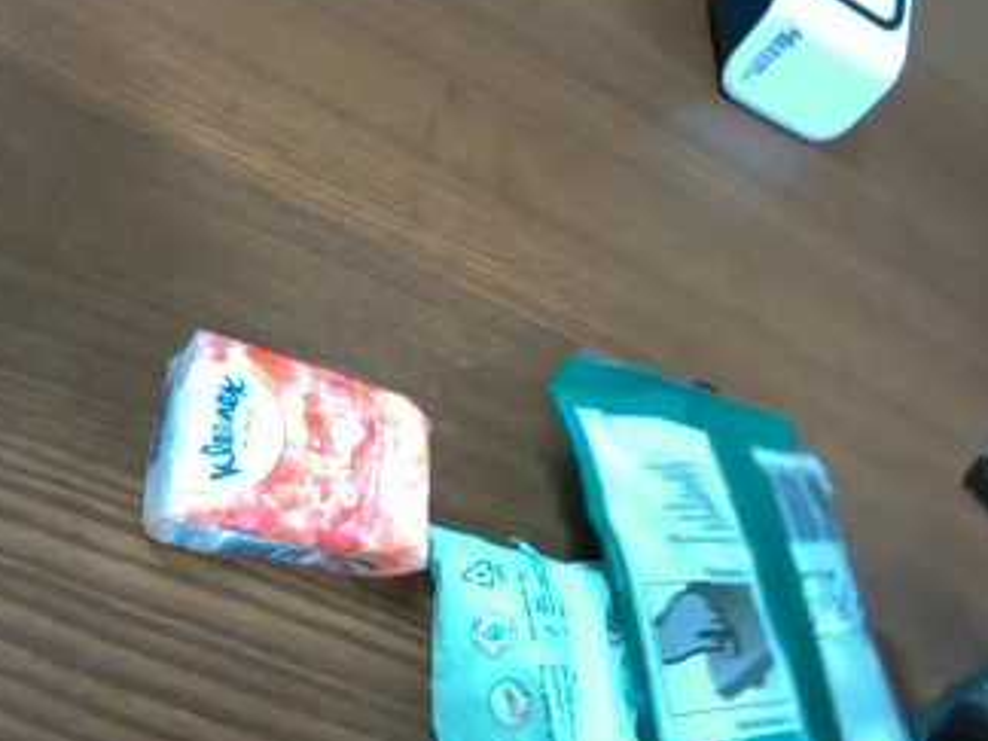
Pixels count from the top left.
[request] After mirroring the image horizontally, which of the two has the smaller x coordinate, the package or the red tissue pack?
[reply] The package
[request] Plotting raw top-origin pixel (x, y) centers on a standard y-up chart, which point sits nearer the chart's top, the red tissue pack or the package?
[reply] The package
[request] To widen the gap between the package and the red tissue pack by moving only the package, should it be shoved left or right in the image?
[reply] Right
[request] If you rotated this photo by 180 degrees, would the package be the higher of the two, compared with the red tissue pack?
[reply] Yes
